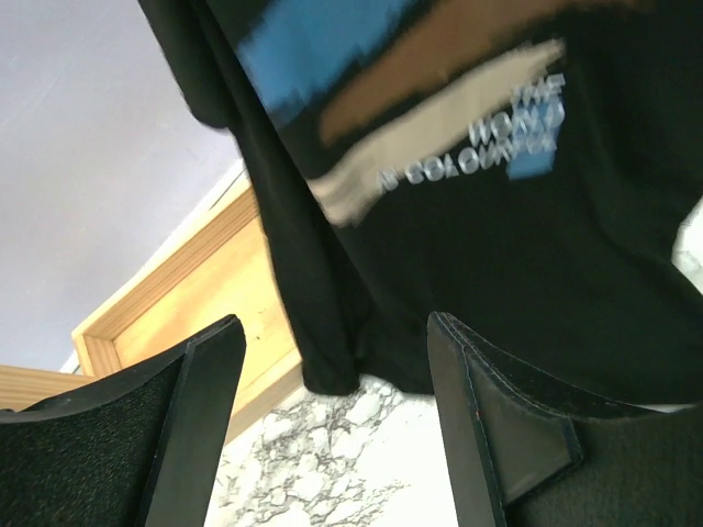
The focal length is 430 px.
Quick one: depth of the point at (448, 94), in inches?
10in.
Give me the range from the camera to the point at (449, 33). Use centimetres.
22cm.
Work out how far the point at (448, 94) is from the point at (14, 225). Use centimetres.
49cm.
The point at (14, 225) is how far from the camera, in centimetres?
47cm.
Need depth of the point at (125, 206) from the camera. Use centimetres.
55cm.
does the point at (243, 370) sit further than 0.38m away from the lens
Yep.
